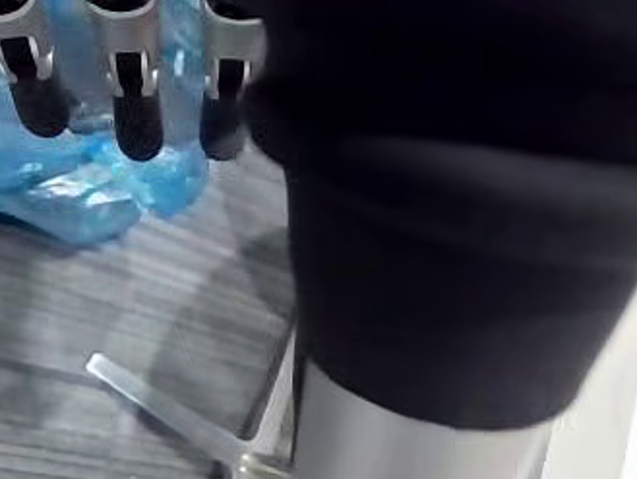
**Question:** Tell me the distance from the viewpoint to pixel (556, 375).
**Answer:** 69 mm

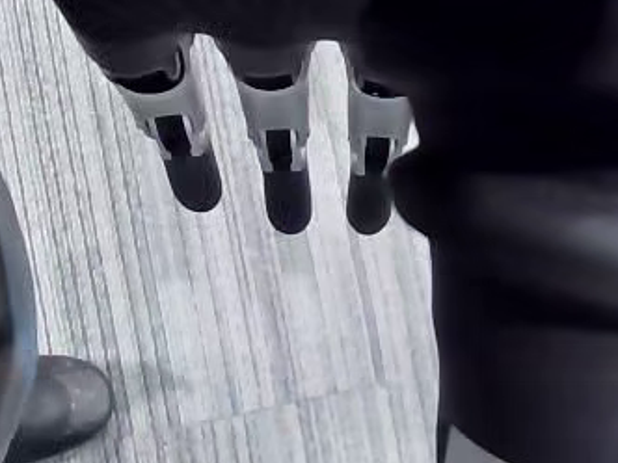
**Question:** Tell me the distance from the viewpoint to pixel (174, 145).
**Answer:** 152 mm

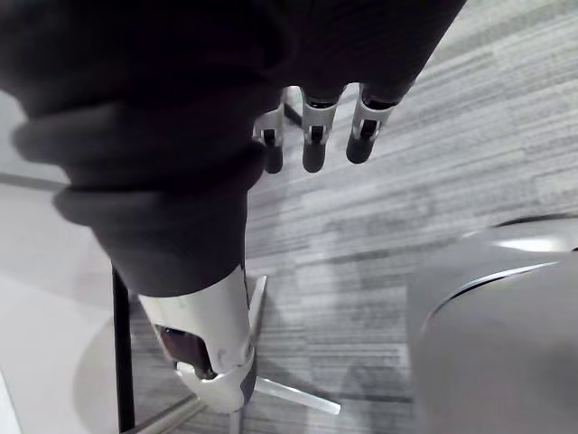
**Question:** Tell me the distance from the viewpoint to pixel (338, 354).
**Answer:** 588 mm

